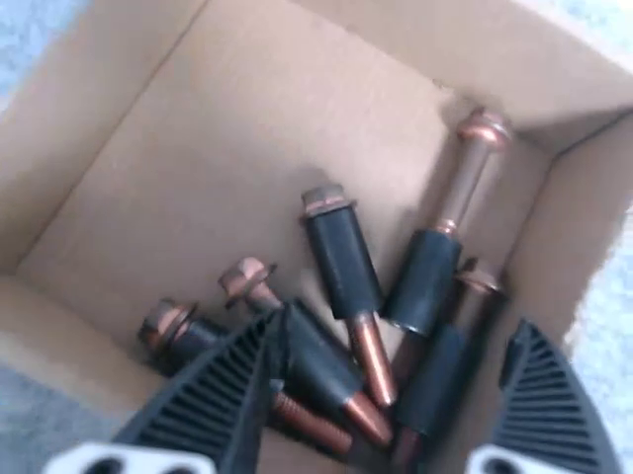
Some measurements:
I'd like to know which is nearer the camera: the metal bolts located at (466, 178) or the spot at (135, 15).
spot at (135, 15)
distance camera the spot at (345, 216)
Use centimeters. Just the number.
14.8
In the actual world, the metal bolts located at (466, 178) is how far from the spot at (491, 281)? Use centimeters. Just the number.
3.8
Need depth of the spot at (491, 281) from the camera. Use centimeters. Just the number.
15.2
